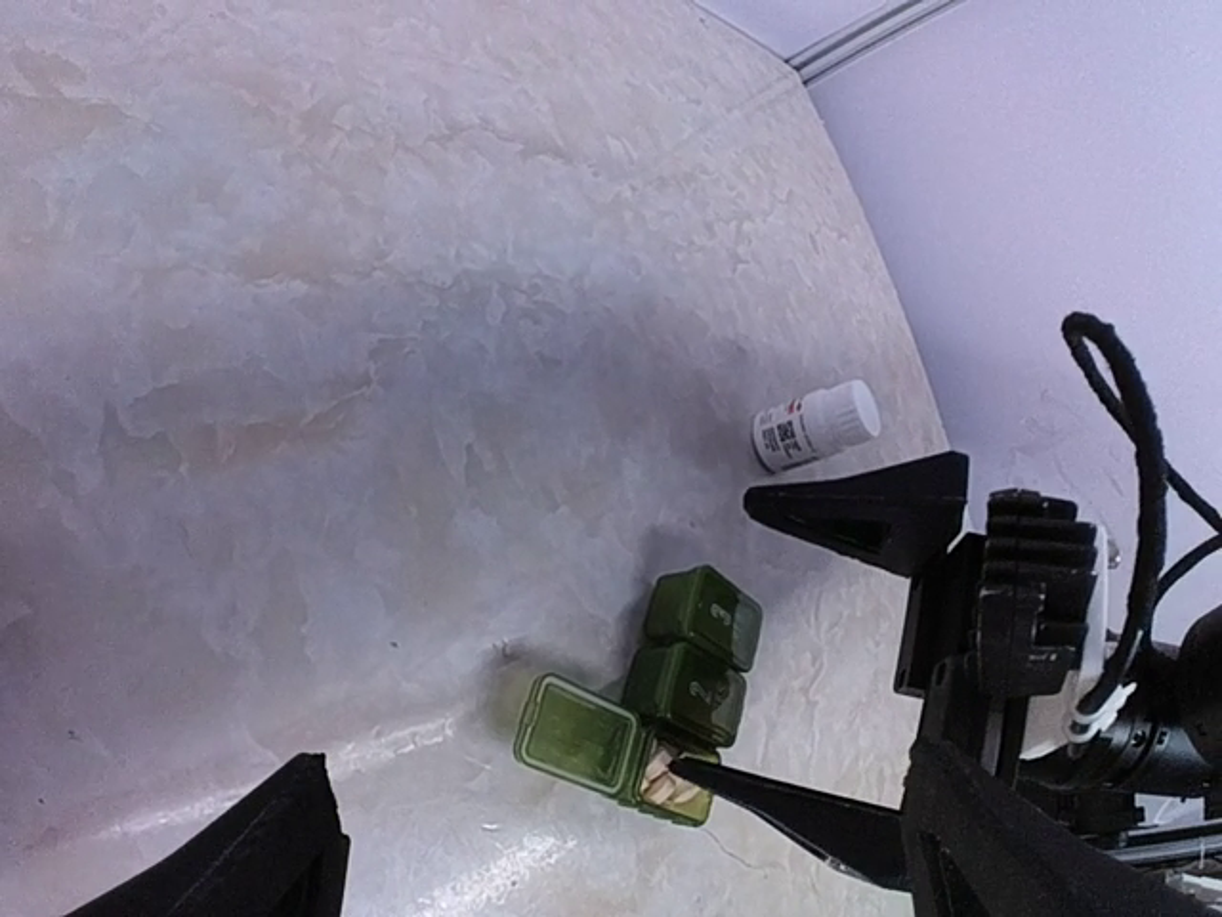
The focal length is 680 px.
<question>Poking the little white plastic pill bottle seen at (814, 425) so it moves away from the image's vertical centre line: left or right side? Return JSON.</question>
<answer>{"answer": "left"}</answer>
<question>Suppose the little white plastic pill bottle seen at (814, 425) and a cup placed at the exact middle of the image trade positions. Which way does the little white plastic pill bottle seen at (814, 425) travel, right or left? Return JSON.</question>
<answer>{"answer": "left"}</answer>
